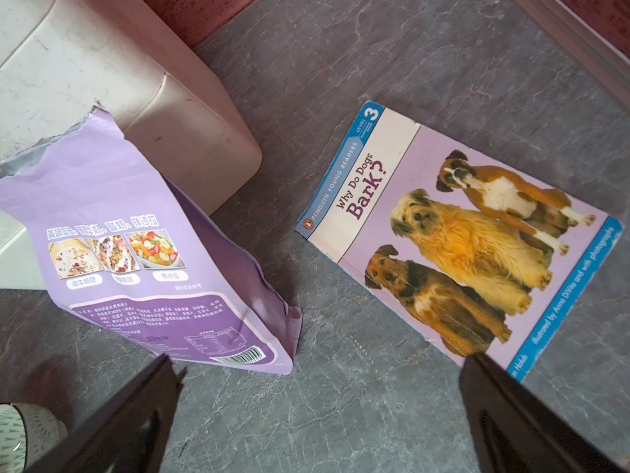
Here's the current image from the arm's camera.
How far away from the fingertips is the dog book? -> 21.0 cm.
